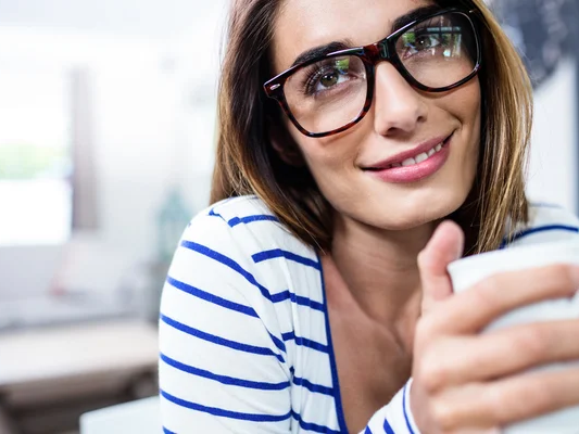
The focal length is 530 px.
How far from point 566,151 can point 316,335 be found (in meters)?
1.41

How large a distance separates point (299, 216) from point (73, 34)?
3.70 metres

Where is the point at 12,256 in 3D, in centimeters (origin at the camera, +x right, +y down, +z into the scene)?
(-197, 28, 379)

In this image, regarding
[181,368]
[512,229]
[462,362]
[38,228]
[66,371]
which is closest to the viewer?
[462,362]

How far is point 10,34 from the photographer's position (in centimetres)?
376

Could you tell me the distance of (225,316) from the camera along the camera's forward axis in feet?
2.27

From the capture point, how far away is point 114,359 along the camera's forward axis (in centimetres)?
258

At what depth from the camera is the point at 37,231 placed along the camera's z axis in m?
3.87

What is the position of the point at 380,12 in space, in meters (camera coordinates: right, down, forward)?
(0.12, -0.27, 0.69)

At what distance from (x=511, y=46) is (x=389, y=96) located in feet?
0.89

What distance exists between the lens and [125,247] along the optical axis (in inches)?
162

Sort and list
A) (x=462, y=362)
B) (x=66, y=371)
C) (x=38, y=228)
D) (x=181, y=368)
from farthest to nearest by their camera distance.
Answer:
(x=38, y=228) → (x=66, y=371) → (x=181, y=368) → (x=462, y=362)

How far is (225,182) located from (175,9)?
3.18 metres

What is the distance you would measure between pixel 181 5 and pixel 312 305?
337 cm

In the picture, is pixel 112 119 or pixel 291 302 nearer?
pixel 291 302

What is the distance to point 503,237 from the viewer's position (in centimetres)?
90

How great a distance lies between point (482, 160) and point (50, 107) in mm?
3675

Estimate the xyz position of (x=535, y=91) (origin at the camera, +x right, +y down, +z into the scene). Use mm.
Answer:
(877, -448, 1890)

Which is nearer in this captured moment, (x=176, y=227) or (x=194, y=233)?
(x=194, y=233)

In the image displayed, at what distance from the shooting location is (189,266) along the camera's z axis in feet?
2.36

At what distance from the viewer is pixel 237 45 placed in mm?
836

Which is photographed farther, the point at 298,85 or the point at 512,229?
the point at 512,229

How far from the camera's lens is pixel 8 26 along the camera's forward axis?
12.3ft
